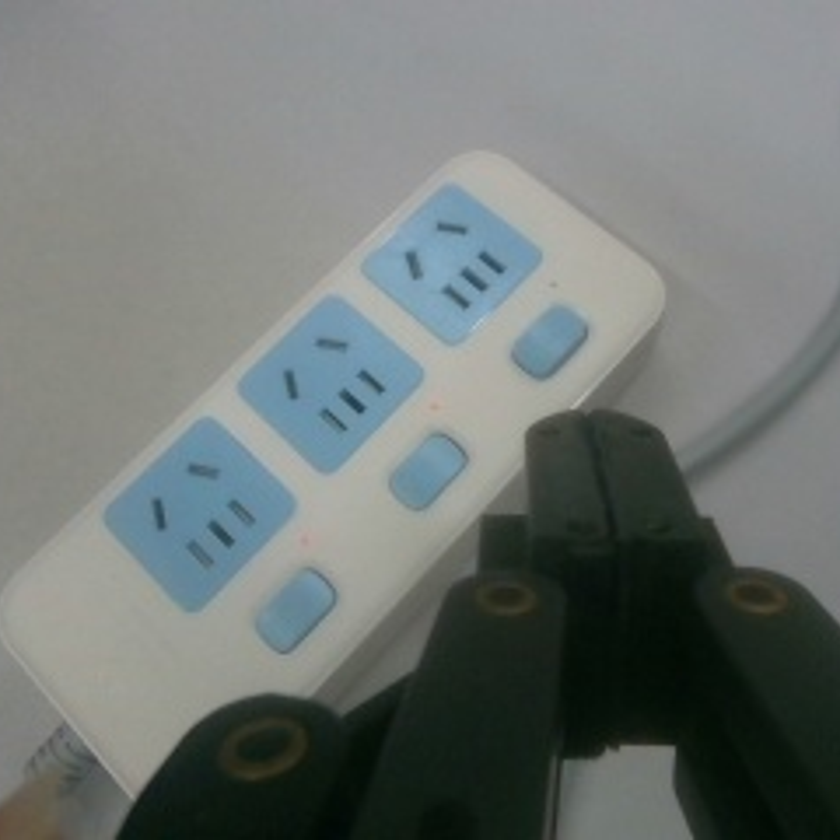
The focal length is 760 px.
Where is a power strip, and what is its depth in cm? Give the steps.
Position in the image: (236, 572)
Opposite edges: (78, 728), (595, 226)
Span in the image = sqrt((595 - 78)**2 + (728 - 226)**2) = 721 px
Physical span ~ 16.3 cm
Distance = focal length * physical span / span in the image = 760 * 16.3 / 721 = 17.2 cm
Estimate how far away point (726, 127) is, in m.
0.229
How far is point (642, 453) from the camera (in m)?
0.108
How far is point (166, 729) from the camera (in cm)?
15.9
